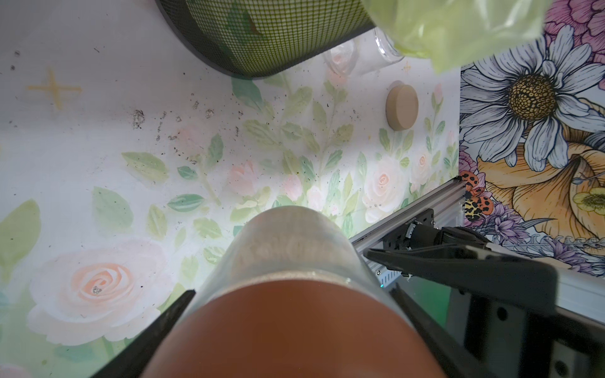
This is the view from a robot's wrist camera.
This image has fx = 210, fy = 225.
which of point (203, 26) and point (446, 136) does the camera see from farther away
Point (446, 136)

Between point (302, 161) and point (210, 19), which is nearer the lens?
Point (210, 19)

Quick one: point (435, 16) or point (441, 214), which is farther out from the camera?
Point (441, 214)

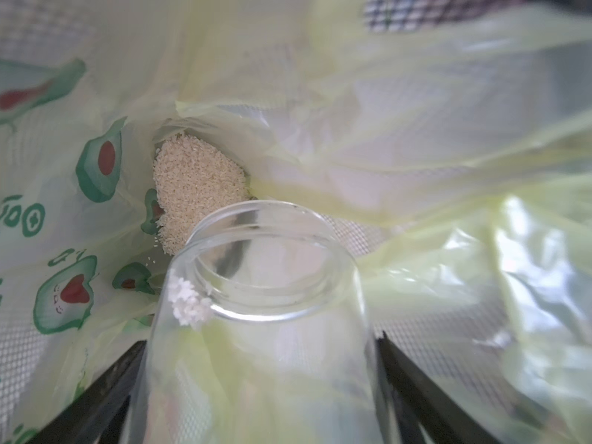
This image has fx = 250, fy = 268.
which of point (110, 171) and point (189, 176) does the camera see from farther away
Point (189, 176)

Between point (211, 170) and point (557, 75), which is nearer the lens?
Point (557, 75)

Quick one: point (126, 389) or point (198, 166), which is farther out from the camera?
Point (198, 166)

